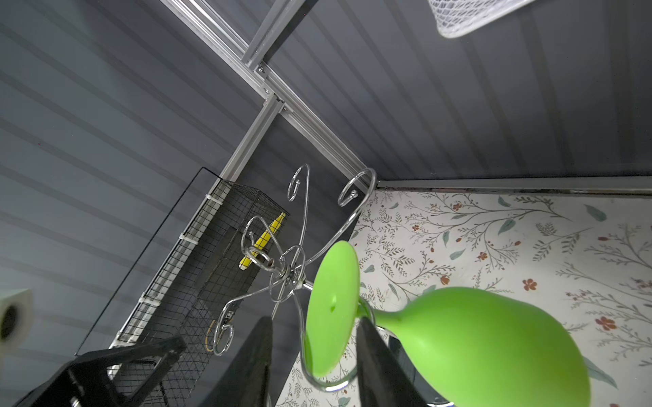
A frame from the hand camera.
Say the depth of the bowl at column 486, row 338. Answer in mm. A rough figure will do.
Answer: 131mm
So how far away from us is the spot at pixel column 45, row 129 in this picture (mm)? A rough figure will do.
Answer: 370mm
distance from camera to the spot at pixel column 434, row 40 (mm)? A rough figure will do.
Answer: 308mm
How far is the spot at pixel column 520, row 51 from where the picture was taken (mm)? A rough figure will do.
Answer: 272mm
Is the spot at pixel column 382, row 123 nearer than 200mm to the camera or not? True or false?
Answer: False
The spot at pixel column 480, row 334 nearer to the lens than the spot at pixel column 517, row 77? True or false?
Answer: True
